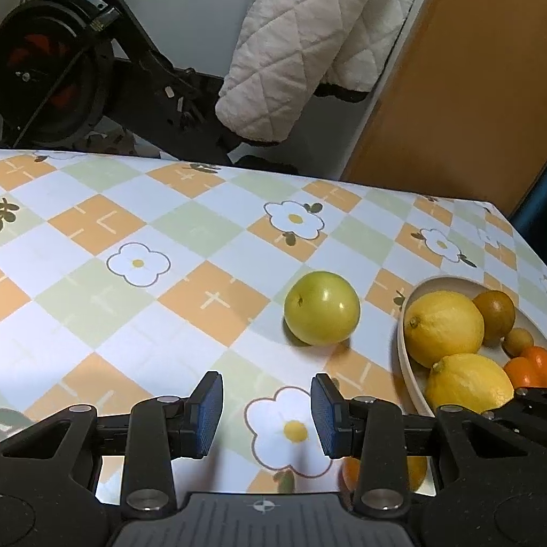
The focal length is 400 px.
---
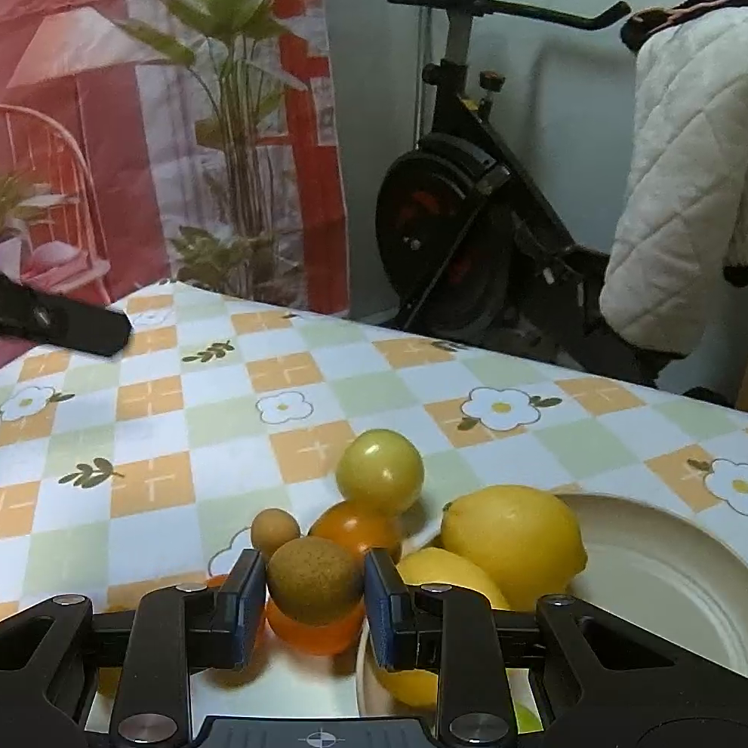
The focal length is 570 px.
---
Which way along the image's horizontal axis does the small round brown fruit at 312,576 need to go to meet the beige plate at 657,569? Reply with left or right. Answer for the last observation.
right
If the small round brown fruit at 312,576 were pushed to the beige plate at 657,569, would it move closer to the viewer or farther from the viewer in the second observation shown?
farther
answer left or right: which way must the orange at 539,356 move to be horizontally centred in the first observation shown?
left
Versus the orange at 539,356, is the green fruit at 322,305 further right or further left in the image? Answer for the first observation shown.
left
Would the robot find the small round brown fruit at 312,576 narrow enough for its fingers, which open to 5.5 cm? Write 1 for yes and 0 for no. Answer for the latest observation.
1
